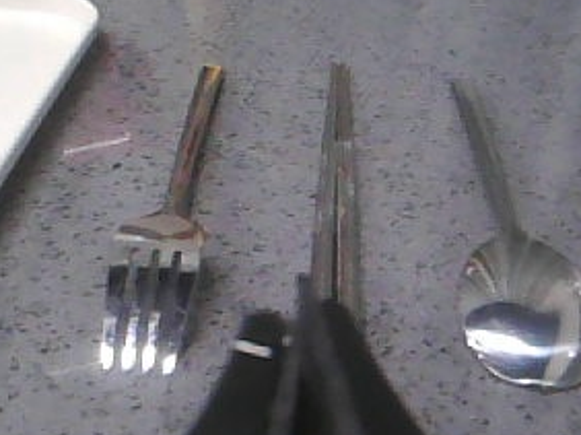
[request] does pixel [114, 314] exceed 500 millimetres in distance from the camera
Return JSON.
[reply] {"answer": false}
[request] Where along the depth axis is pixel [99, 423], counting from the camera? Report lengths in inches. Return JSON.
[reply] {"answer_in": 9.1}
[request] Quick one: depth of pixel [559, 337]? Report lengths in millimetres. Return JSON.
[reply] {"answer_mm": 263}
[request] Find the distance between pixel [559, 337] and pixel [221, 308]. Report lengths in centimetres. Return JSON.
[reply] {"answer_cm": 8.7}
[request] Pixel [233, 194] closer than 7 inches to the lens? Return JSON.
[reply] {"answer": false}
